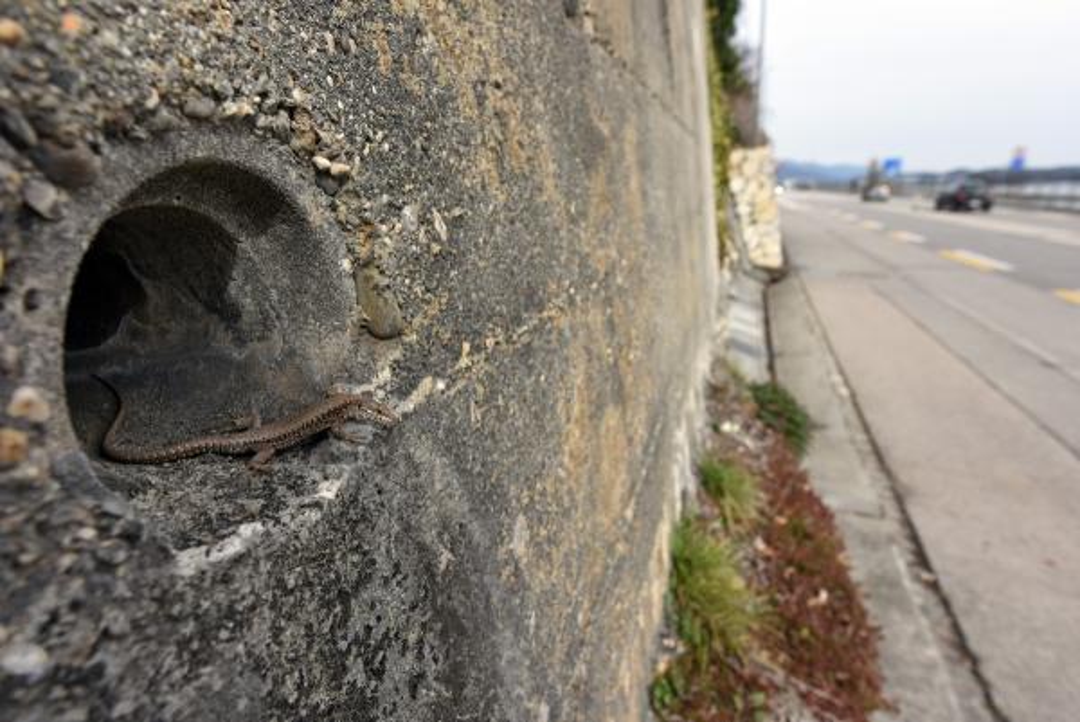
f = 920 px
The distance from the camera to the grass tuft near x=711, y=596 comes out to 1.66 meters.
